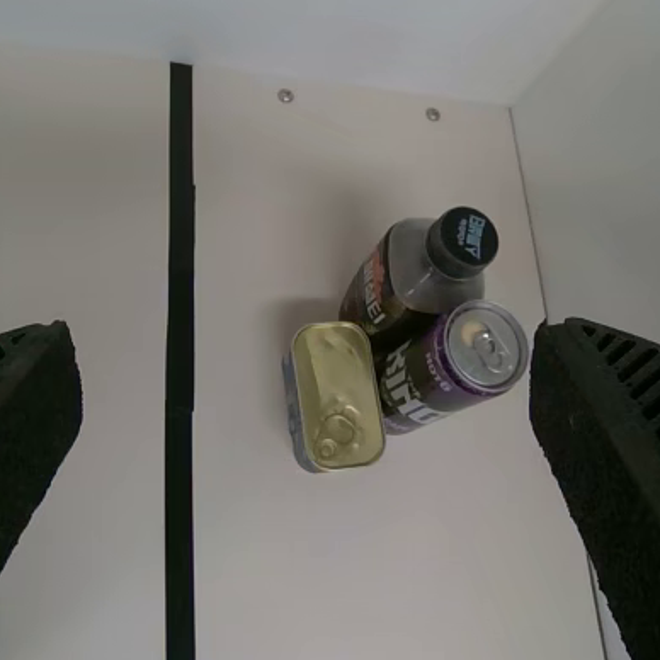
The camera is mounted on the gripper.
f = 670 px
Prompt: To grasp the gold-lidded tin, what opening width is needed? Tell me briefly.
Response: Just about 6.1 cm.

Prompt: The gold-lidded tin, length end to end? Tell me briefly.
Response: Probably 9.7 cm.

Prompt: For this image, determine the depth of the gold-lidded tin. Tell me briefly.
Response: Maybe 45.0 cm.

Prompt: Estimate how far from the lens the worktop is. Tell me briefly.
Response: 46.5 cm, roughly.

